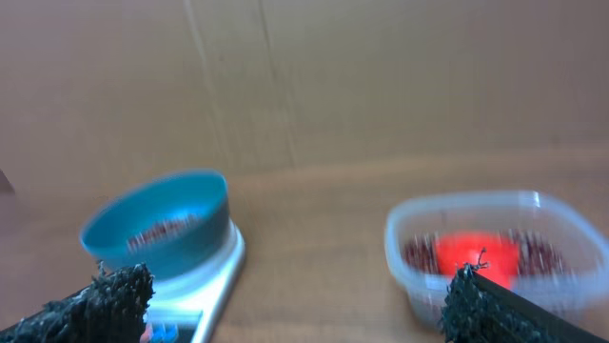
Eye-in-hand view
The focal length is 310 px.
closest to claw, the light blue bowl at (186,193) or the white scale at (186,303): The white scale.
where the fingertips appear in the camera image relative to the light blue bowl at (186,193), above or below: Below.
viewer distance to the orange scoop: 11.3 inches.
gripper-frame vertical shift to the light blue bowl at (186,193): Down by 5.6 inches.
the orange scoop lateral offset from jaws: Right by 5.8 inches.
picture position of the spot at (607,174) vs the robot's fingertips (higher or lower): Higher.
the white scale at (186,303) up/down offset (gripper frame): Down by 7.6 inches.
